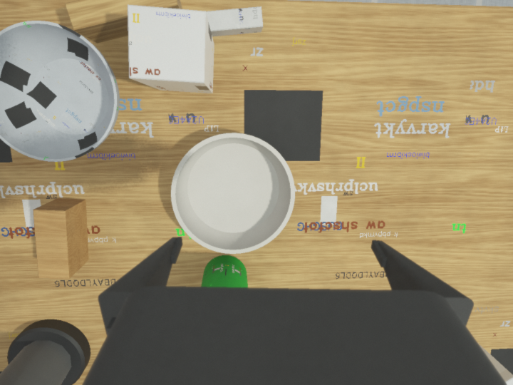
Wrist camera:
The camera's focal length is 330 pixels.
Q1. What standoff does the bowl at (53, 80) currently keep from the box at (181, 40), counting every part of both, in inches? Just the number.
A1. 1.2

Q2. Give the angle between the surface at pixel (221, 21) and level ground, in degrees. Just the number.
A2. 0

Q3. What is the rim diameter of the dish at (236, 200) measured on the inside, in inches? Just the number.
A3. 4.9

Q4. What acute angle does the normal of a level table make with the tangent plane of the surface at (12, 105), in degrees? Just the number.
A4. 30

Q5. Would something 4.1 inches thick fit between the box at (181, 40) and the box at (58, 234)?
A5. Yes.

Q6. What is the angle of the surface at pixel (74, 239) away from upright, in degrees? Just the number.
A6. 0

